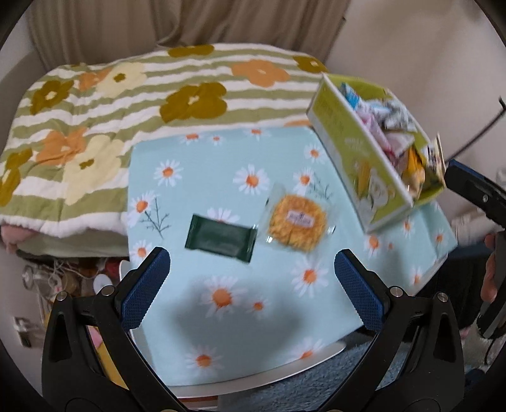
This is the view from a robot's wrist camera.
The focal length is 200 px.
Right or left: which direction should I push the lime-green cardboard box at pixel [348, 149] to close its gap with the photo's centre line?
Left
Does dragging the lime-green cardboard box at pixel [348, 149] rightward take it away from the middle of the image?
Yes
